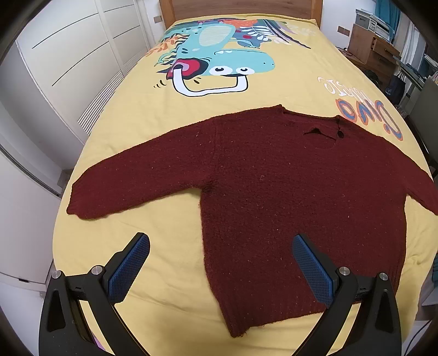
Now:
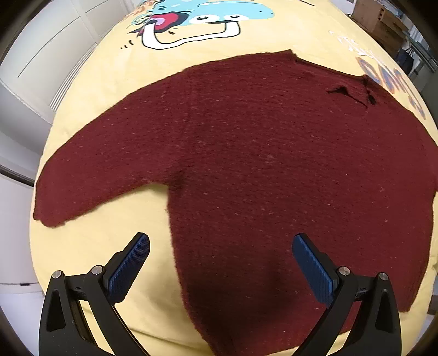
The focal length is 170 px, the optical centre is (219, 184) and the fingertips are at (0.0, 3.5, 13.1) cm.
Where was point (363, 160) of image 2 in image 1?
[327, 177]
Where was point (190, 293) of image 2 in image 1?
[213, 269]
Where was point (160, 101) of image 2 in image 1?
[196, 138]
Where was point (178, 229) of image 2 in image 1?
[206, 217]
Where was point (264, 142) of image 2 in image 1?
[259, 168]
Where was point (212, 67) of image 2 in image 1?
[229, 118]
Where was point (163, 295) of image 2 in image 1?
[191, 270]
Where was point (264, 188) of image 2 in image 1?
[258, 193]
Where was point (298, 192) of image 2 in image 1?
[279, 196]
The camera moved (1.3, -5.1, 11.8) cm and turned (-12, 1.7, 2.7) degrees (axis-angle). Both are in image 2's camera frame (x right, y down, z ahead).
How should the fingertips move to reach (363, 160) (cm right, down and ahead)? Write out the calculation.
Same point in image 1: (327, 177)
Lens distortion: too large to triangulate
Depth: about 15.7 cm
Right of the camera: about 18.6 cm
Down from the camera: about -3.2 cm
Offset = (right, down, depth) - fingertips = (18.6, -3.2, 15.7) - (0.0, 3.5, 13.1) = (18.6, -6.7, 2.6) cm
Between the fingers? no
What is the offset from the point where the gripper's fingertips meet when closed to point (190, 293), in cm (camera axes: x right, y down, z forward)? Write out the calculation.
Same point in image 1: (213, 269)
Lens distortion: too large to triangulate
Depth: about 14.5 cm
Right of the camera: about -3.0 cm
Down from the camera: about 11.0 cm
Offset = (right, down, depth) - fingertips = (-3.0, 11.0, 14.5) - (0.0, 3.5, 13.1) = (-3.0, 7.5, 1.4) cm
Between the fingers? no
